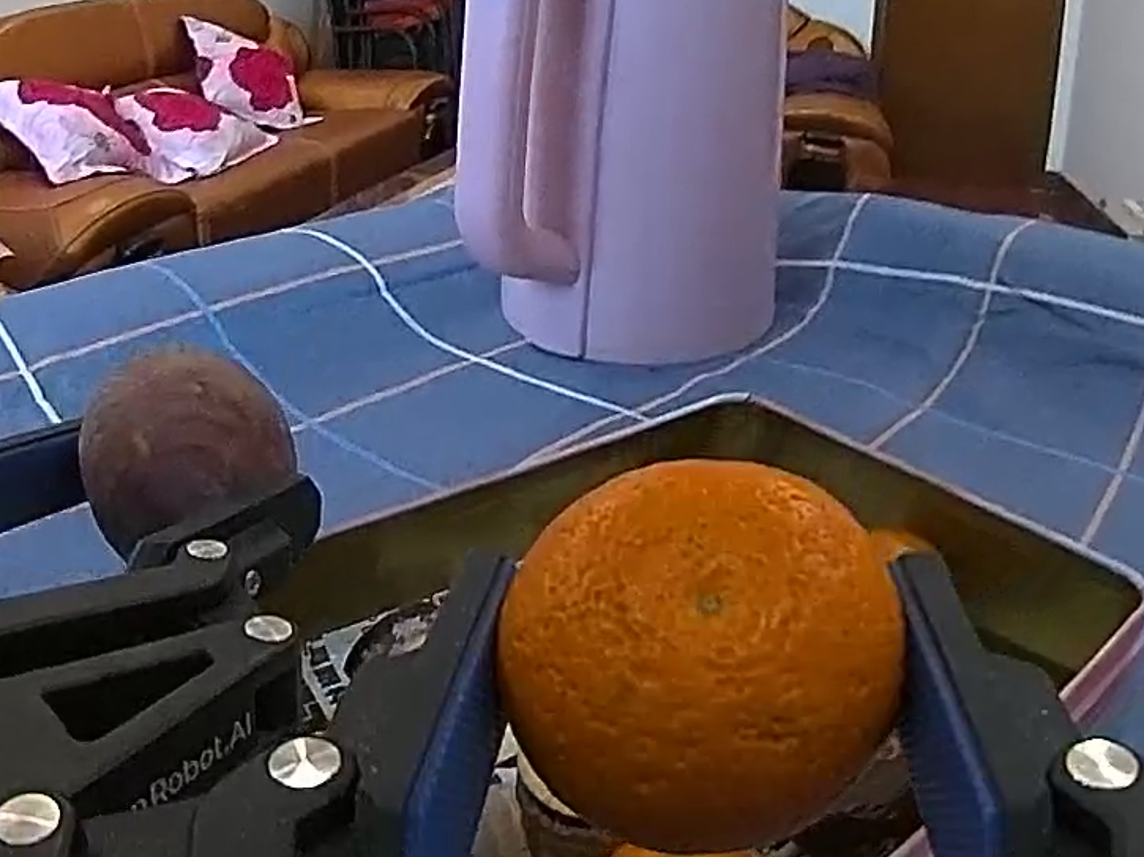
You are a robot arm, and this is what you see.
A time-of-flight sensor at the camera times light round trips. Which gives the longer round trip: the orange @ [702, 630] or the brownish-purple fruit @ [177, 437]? the brownish-purple fruit
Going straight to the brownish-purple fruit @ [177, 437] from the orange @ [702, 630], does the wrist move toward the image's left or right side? left
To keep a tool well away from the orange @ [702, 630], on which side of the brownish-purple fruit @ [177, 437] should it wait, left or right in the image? left
